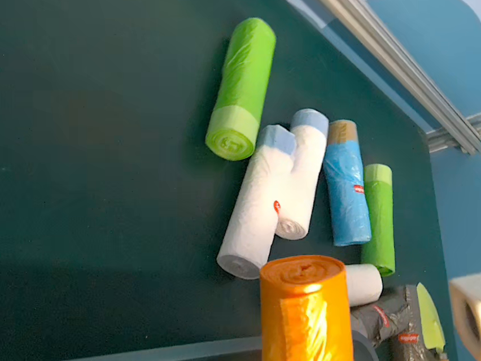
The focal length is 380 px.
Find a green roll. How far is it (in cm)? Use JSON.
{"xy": [246, 70], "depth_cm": 35.7}
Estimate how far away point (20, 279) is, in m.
0.228
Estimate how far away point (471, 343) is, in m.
0.152
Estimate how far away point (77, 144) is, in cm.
27.2
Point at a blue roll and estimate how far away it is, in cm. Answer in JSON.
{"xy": [344, 169], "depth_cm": 45.2}
